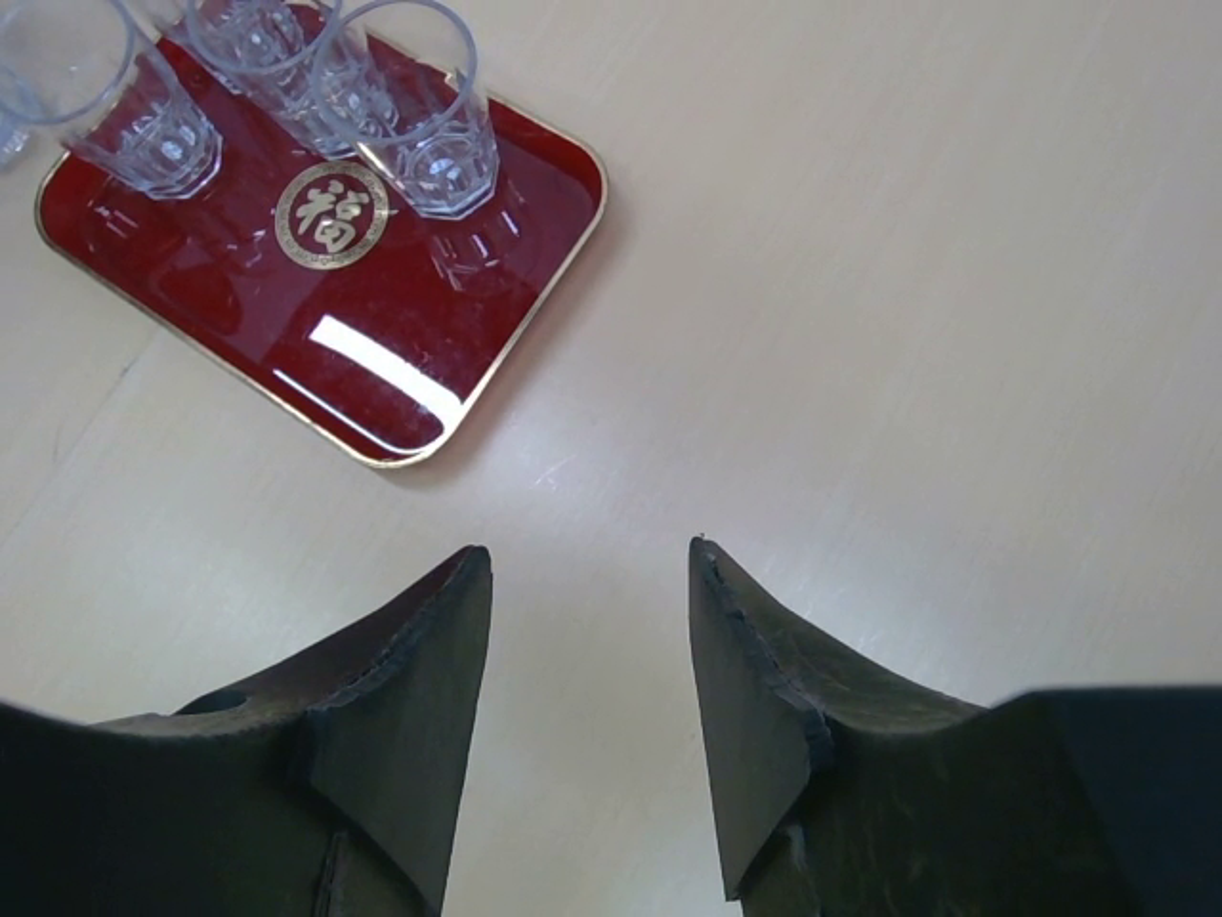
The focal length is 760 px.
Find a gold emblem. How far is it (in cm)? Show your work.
Location: (333, 211)
Edge pixels: (275, 216), (388, 216)
Span in the image = 388 - 275 = 113 px
Physical span ~ 5.5 cm
Distance from the camera = focal length * physical span / span in the image = 760 * 5.5 / 113 = 37.0 cm
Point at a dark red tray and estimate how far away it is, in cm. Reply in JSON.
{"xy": [375, 339], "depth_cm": 33.6}
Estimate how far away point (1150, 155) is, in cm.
32.2
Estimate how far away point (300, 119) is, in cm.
34.0
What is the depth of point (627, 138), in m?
0.346
